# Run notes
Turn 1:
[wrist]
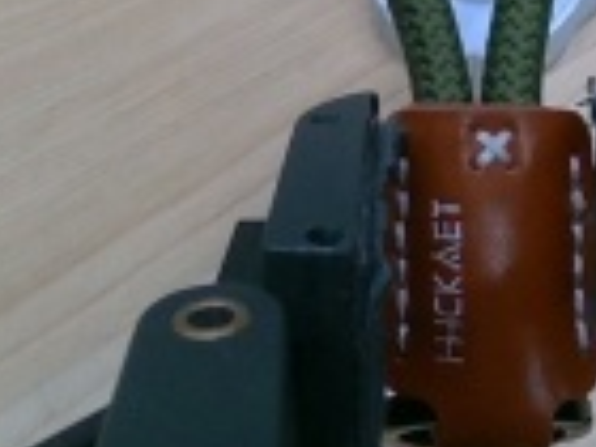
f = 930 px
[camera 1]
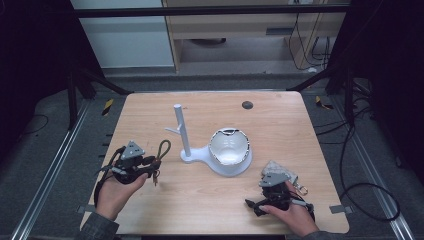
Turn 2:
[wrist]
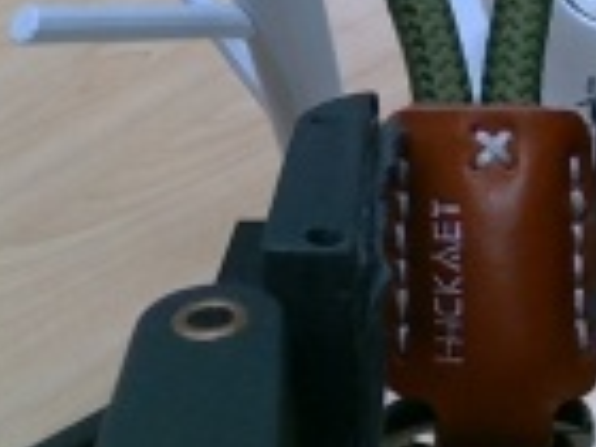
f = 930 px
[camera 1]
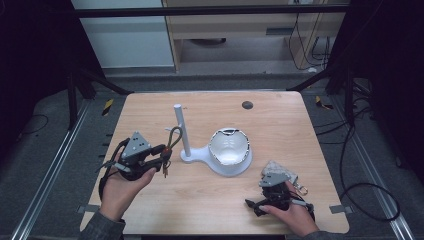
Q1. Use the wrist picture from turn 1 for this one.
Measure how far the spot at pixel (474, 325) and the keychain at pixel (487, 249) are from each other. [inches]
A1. 0.3 inches

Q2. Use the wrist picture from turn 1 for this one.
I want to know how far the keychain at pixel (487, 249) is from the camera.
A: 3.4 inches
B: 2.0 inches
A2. A

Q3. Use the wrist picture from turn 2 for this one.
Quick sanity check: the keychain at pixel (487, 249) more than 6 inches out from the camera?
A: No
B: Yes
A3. A

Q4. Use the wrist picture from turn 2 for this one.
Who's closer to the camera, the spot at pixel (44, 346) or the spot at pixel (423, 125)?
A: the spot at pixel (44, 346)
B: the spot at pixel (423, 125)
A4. B

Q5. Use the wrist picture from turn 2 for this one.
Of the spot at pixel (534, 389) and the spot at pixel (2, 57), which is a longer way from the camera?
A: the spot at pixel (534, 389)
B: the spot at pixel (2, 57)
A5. B

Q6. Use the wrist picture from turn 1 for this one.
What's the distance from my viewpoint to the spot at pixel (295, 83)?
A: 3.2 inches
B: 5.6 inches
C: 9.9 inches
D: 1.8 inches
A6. C

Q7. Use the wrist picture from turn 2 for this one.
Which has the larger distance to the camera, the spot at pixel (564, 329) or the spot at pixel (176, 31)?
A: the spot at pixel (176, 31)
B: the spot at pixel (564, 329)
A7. A

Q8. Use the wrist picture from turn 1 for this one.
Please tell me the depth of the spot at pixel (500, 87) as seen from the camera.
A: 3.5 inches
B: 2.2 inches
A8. A

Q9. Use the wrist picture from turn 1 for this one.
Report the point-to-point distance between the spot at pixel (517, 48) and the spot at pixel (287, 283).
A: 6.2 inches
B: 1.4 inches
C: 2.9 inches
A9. B

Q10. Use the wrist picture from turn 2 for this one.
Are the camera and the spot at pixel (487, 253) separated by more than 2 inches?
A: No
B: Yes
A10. B

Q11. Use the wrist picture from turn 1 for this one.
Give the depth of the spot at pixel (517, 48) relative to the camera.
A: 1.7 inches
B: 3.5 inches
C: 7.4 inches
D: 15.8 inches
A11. B

